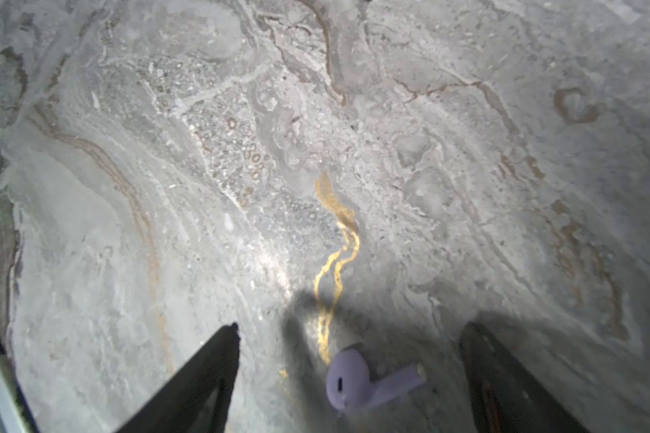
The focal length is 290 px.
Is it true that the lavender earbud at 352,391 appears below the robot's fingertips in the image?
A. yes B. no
A
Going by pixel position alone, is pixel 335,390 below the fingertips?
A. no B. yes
B
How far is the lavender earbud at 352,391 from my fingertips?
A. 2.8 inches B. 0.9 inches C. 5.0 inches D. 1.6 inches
B
